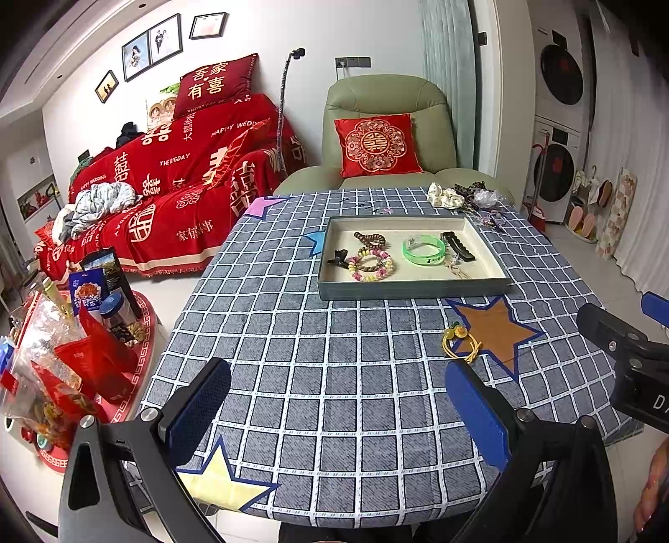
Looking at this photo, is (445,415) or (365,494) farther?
(445,415)

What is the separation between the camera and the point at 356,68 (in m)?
1.382

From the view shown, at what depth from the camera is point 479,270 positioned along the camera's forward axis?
397mm

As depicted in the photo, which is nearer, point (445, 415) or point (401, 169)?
point (445, 415)

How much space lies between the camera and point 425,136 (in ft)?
3.895

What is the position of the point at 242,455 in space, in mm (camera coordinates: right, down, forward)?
(-96, 171, 207)

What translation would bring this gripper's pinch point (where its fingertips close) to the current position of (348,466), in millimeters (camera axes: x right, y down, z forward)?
(10, 134, 68)

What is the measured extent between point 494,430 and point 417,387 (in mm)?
208

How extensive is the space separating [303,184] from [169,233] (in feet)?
2.717

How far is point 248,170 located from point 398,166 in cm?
70.8

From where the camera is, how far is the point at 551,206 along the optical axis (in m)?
1.486

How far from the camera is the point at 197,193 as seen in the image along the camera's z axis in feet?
3.858

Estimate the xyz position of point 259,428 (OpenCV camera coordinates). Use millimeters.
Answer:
(-81, 149, 233)

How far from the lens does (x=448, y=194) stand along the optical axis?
58.6cm

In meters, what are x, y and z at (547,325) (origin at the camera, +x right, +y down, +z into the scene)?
(0.314, 0.059, 0.289)

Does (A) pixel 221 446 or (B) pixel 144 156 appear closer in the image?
(A) pixel 221 446

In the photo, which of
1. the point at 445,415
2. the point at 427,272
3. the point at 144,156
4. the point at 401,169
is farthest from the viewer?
the point at 144,156

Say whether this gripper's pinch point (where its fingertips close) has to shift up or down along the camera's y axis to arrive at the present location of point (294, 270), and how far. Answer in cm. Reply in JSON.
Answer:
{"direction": "up", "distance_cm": 6.1}

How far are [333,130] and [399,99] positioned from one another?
0.436 metres

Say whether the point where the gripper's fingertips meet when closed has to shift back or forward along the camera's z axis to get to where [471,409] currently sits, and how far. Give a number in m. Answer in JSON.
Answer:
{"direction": "back", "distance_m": 0.051}

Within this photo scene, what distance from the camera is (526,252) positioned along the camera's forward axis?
43.2cm

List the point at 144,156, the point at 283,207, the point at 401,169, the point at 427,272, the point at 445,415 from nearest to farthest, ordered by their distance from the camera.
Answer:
the point at 445,415, the point at 427,272, the point at 283,207, the point at 401,169, the point at 144,156

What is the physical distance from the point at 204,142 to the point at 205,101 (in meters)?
0.330

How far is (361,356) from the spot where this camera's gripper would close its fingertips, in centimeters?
17.5

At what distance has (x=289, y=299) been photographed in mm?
379

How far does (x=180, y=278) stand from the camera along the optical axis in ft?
4.604

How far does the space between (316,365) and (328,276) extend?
0.523ft
